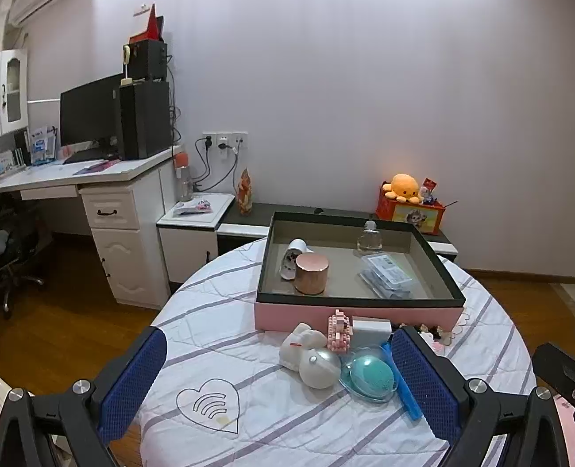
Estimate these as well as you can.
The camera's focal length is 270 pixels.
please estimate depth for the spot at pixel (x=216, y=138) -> It's roughly 1.37 metres from the lens.
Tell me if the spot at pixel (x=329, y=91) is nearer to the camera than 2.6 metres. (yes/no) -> Yes.
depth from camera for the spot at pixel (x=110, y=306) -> Estimated at 1.23 metres.
